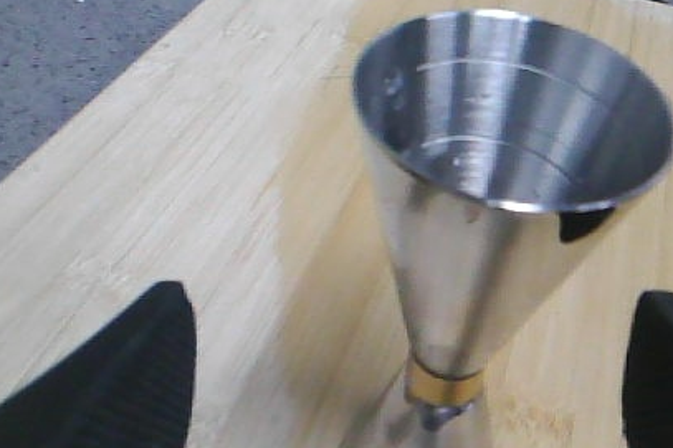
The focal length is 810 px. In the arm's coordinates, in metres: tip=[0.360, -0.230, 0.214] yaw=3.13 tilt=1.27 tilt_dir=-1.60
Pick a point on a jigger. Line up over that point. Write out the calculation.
Jigger: at (513, 131)
Spot straight below the gripper: (414, 342)
Gap right in the picture ≈ 0.017 m
Gap up in the picture ≈ 0.037 m
Picture right, in the arm's axes = (cos(yaw), sin(yaw)) = (cos(3.13), sin(3.13)) = (-1.000, 0.012)
Picture up, in the arm's axes = (-sin(yaw), cos(yaw)) = (-0.012, -1.000)
Move = gap right × picture right + gap up × picture up = 0.017 × (-1.000, 0.012) + 0.037 × (-0.012, -1.000) = (-0.017, -0.037) m
Target = tip + move = (0.360, -0.230) + (-0.017, -0.037) = (0.343, -0.267) m
Distance to move = √((-0.017)² + (-0.037)²) = 0.041 m
Lined up before the move (within 0.02 m)? 0.041 ≥ 0.02, so no
